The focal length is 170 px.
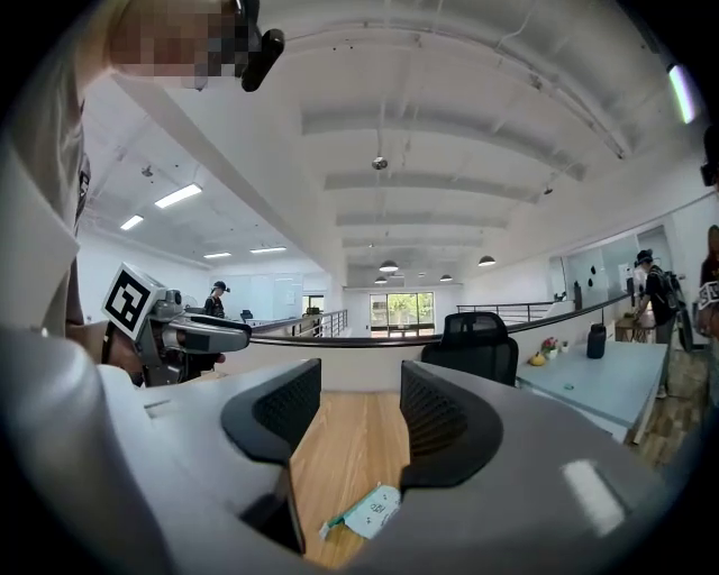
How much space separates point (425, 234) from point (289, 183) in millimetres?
4788

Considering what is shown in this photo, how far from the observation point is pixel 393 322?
6479 millimetres

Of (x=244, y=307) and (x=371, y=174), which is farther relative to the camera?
(x=244, y=307)

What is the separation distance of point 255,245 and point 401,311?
6.112m

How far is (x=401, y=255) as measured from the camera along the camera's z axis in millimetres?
6611

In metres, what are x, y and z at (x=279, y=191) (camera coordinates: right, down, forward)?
(-0.890, -1.009, 1.670)

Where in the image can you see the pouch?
[371, 512]

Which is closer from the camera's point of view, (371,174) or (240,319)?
(371,174)

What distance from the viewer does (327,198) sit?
3722 millimetres

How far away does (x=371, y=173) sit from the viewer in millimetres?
3084

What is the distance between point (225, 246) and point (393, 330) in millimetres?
7359

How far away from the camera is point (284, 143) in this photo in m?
1.633

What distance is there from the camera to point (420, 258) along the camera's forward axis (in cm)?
654.1

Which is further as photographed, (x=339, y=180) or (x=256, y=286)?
(x=256, y=286)

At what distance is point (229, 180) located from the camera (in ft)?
3.395

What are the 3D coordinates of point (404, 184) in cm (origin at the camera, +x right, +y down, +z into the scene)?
(97.7, -203.7, 322.4)

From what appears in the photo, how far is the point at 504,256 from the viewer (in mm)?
4583

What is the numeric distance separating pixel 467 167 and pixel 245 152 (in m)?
3.738
